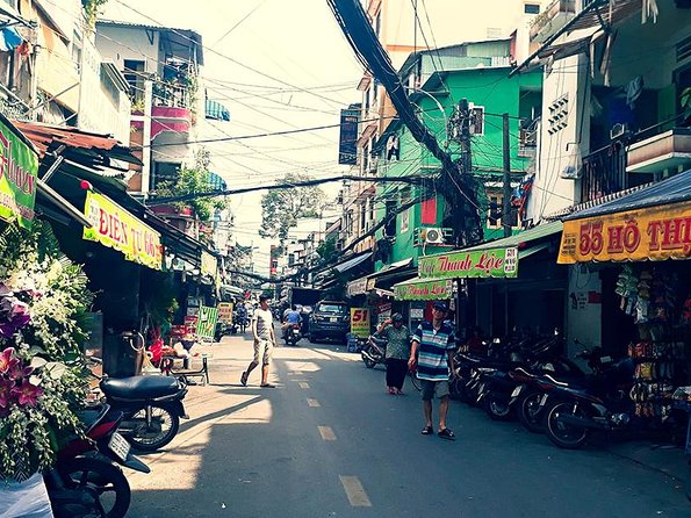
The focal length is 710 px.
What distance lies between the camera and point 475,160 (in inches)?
1040

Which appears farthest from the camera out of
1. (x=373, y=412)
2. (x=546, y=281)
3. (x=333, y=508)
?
(x=546, y=281)

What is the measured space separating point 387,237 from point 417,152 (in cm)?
618

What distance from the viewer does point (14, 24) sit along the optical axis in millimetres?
10094

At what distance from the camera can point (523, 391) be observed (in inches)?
403

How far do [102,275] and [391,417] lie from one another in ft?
19.3

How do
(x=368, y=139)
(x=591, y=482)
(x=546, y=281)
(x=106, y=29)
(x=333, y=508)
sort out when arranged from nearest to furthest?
(x=333, y=508), (x=591, y=482), (x=546, y=281), (x=106, y=29), (x=368, y=139)

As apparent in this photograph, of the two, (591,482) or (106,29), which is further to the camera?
(106,29)

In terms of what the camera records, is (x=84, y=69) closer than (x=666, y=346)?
No

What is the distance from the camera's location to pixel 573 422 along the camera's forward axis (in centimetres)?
887

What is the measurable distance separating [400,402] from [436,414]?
4.74 ft

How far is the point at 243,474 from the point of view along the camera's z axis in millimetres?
7030

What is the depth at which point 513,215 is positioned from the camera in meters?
21.1

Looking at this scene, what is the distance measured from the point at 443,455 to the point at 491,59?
22846 millimetres

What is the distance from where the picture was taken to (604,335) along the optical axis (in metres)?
12.3

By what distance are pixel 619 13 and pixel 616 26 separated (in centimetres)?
69

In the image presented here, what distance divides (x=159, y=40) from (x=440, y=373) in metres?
24.4

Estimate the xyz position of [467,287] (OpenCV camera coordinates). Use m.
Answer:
(3.18, 0.74, 18.41)

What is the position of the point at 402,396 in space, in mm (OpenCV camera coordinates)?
(1123, 2717, 13928)

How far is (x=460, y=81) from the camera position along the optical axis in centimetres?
2593

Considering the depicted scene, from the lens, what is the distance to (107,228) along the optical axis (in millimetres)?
8143

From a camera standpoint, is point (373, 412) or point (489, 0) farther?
point (489, 0)

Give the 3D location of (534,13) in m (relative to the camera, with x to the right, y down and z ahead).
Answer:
(9.01, -11.69, 33.61)
